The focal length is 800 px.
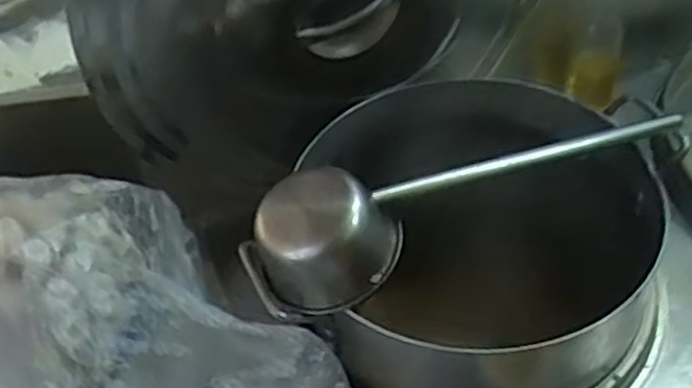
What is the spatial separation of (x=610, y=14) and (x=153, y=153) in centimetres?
56.3

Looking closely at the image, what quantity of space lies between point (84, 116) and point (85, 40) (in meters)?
0.198

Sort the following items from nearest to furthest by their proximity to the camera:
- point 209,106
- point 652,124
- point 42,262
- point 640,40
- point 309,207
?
point 42,262 < point 309,207 < point 652,124 < point 209,106 < point 640,40

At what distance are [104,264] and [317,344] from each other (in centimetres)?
19.3

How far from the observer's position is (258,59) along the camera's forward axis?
956 millimetres

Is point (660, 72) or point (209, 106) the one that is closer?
point (209, 106)

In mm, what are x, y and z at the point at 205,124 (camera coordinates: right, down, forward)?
(-160, -79, 914)

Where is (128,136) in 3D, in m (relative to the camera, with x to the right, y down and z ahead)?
(-0.233, -0.062, 0.865)

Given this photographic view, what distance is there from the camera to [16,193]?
0.699 meters

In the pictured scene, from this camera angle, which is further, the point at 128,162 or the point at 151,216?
the point at 128,162

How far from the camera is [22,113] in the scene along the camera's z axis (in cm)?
95.2

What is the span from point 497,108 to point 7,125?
1.922 ft

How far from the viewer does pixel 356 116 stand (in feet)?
2.927

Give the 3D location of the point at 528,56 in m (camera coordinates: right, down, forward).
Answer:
(0.216, -0.162, 0.950)

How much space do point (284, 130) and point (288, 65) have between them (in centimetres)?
8.4

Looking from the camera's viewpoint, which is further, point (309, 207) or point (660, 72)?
point (660, 72)

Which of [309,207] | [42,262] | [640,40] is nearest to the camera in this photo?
[42,262]

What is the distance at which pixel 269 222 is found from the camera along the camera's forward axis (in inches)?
27.92

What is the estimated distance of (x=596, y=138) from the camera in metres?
0.774

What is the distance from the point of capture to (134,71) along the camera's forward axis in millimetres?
818

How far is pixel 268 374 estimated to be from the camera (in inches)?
26.31

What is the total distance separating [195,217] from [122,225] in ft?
1.104

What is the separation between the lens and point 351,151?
3.012ft
